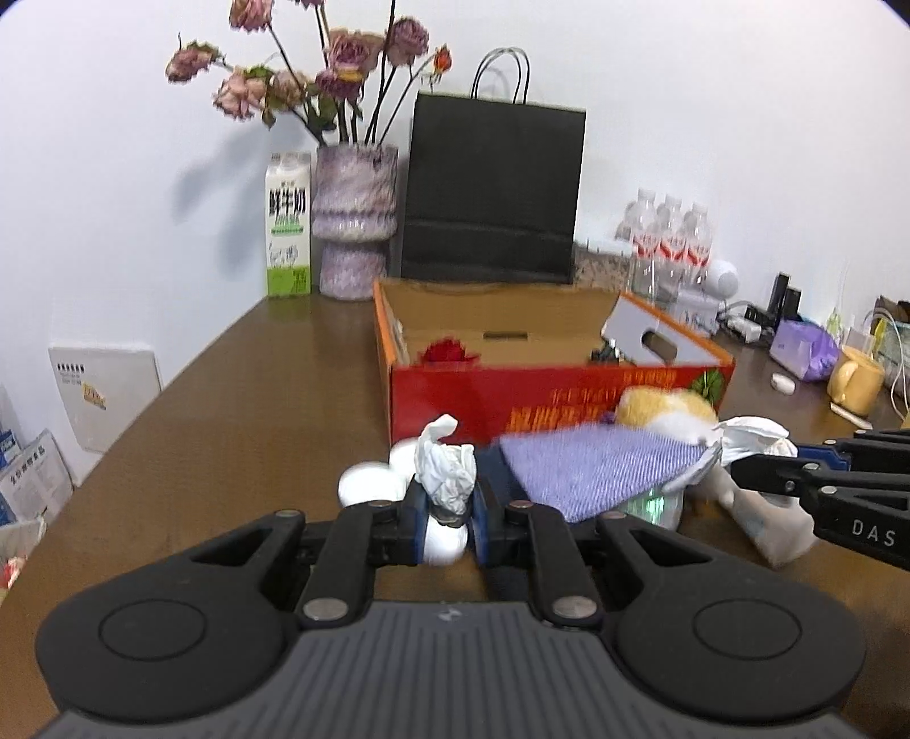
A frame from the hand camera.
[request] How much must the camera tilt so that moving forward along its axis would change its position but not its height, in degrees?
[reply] 26
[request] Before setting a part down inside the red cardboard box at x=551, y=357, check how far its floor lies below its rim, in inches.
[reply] 2.8
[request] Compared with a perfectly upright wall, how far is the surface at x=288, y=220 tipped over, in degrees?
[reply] 1
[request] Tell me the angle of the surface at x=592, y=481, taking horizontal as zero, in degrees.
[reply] 17
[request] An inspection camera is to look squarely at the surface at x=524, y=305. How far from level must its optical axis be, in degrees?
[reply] 0
